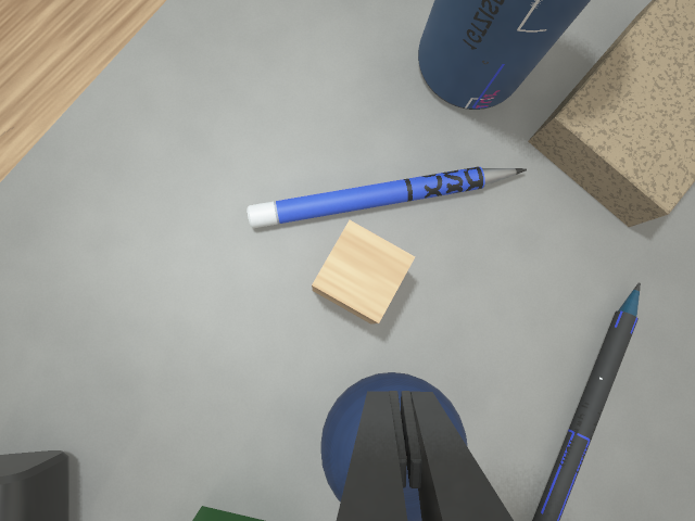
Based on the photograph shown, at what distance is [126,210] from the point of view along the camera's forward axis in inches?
9.14

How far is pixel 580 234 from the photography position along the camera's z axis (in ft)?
0.799

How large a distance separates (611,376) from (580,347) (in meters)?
0.018

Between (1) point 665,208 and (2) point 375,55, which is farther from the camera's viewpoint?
(2) point 375,55

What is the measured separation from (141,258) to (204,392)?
0.218ft

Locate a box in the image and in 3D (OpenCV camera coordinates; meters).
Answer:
(632, 117), at (0.124, -0.062, 0.221)

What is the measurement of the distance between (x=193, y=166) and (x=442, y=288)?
0.129 meters

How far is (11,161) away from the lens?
0.768 ft

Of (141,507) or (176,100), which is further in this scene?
(176,100)

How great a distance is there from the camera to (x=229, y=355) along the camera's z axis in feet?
0.743

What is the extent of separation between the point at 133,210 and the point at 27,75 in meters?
0.084

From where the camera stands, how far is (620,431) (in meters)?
0.232

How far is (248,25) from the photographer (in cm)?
24.8

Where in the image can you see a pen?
(375, 195)

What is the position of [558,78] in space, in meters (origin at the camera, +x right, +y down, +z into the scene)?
(0.106, -0.091, 0.254)

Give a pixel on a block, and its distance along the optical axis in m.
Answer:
[363, 272], 0.204 m

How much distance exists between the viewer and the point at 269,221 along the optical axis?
0.745ft

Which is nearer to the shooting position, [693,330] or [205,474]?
[205,474]

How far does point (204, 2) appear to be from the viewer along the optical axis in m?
0.248

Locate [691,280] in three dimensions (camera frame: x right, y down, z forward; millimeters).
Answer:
(165, 10, 244)
